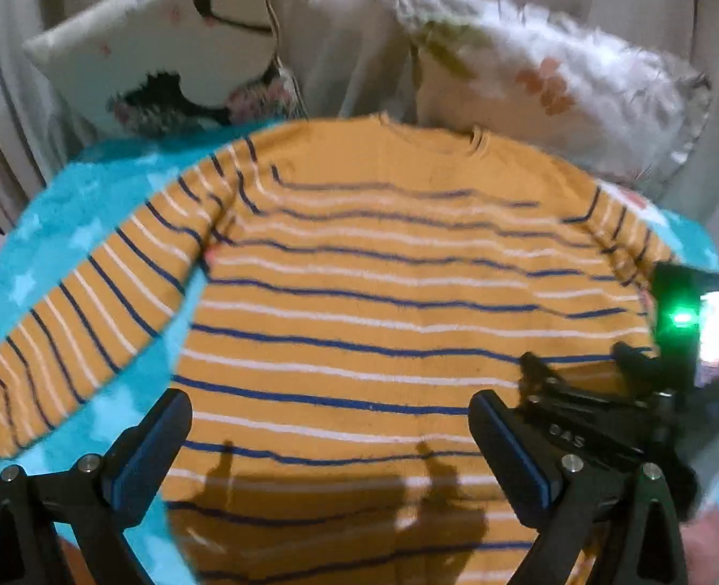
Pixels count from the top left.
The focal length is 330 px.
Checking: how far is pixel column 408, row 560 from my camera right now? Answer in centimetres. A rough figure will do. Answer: 14
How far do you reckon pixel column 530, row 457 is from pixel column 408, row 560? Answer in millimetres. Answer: 123
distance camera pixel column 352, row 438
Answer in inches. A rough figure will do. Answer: 7
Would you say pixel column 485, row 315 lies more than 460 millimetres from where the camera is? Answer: nope
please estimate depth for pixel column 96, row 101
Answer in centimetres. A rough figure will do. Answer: 28
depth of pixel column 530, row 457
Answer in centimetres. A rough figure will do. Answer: 7
